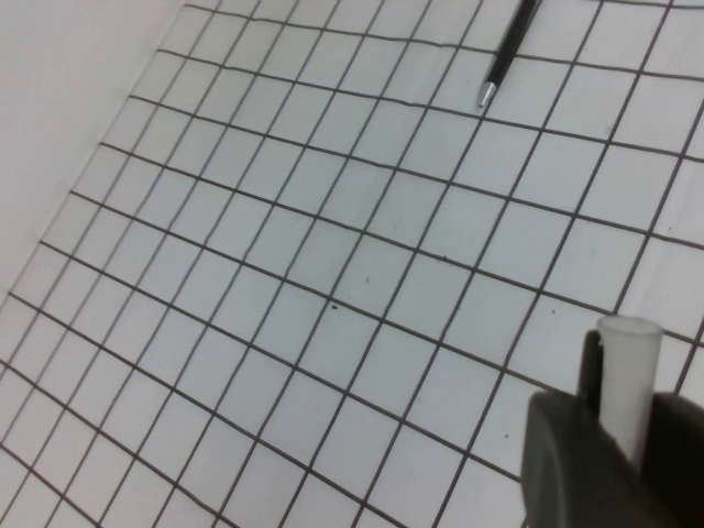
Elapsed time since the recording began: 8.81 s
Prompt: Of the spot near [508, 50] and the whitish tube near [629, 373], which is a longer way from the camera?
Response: the spot near [508, 50]

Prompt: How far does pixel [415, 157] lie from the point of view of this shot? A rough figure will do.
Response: 0.43 m

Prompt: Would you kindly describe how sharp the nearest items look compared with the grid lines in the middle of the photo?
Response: The nearest items at the lower right look somewhat blurry, while the grid lines in the middle are fairly sharp.

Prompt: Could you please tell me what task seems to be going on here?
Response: The gripper appears to be holding or moving a whitish cylindrical piece above a gridded surface.

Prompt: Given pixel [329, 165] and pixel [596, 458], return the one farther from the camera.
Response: pixel [329, 165]

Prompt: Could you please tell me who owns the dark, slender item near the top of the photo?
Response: I'm sorry, but I can't tell who owns it from the photo.

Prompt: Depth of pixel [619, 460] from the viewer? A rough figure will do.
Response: 0.09 m

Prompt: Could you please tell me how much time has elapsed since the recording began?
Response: 8.81 s

